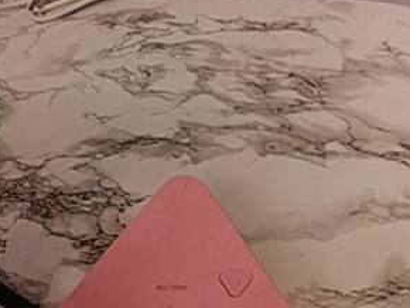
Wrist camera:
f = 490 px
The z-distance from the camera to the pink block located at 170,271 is 237 millimetres.
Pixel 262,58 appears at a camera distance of 406 millimetres.
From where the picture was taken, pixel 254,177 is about 321 millimetres away.
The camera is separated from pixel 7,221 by 333 millimetres.
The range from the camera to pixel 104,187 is 339 millimetres.
